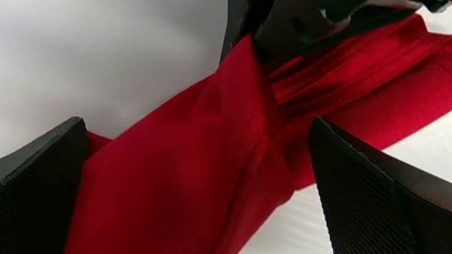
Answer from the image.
1. fingers to the napkin @ (182, 186) how far
A: 1.9 inches B: 1.0 inches
B
